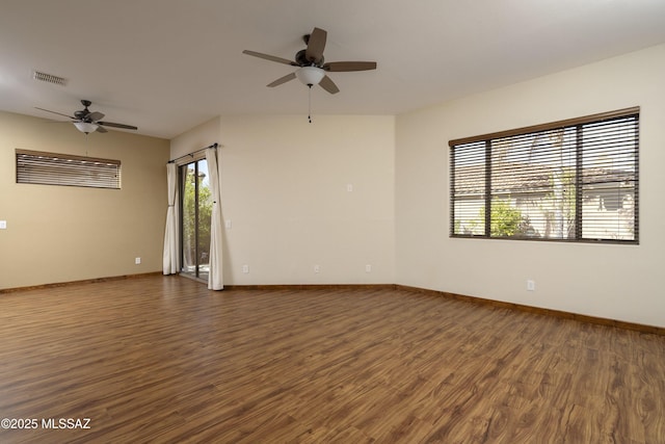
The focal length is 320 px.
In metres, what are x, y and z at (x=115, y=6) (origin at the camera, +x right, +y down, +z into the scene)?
(-1.84, -1.83, 2.71)

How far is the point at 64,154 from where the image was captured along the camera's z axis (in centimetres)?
596

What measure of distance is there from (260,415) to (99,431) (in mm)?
899

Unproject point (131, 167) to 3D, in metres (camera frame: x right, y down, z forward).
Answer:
(-4.25, -1.14, 6.76)

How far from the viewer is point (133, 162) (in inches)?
267

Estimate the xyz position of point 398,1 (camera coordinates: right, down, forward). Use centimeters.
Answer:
(55, -182, 265)

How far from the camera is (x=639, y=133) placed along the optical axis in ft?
11.4

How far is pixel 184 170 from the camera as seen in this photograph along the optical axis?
23.0ft

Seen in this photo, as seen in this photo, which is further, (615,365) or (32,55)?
(32,55)

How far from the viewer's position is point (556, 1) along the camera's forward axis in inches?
104

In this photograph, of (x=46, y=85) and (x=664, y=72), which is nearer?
(x=664, y=72)

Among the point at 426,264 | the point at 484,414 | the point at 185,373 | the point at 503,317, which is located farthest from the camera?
the point at 426,264

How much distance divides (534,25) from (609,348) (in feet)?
10.1

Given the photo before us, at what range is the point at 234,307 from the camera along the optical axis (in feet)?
14.5

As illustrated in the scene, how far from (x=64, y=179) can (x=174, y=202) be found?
188 centimetres

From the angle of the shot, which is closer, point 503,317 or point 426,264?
point 503,317

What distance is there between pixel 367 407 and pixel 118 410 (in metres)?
1.58

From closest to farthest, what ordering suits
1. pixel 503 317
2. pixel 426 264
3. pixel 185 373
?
pixel 185 373, pixel 503 317, pixel 426 264

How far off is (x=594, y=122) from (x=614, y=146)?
13.8 inches

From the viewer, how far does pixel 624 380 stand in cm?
240

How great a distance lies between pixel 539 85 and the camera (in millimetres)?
4105

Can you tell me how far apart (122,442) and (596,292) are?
4.66 m

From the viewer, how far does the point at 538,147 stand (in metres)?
4.18
